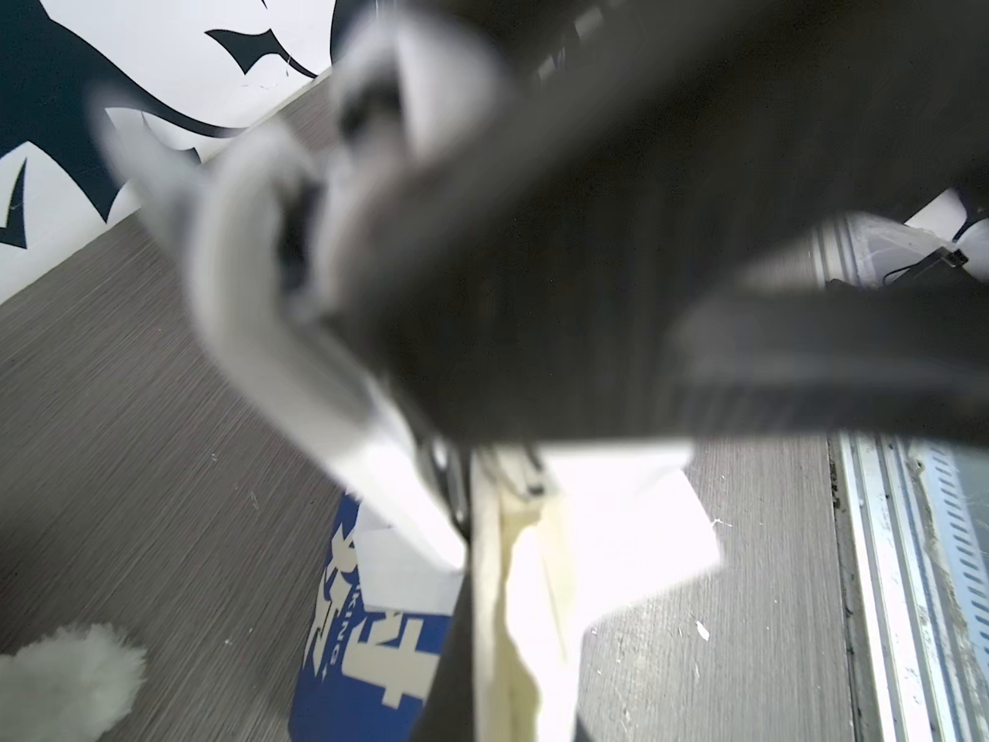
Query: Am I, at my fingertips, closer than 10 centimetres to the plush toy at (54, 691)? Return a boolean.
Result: False
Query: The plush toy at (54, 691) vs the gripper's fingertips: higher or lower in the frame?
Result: Lower
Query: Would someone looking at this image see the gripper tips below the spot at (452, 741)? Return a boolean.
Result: False
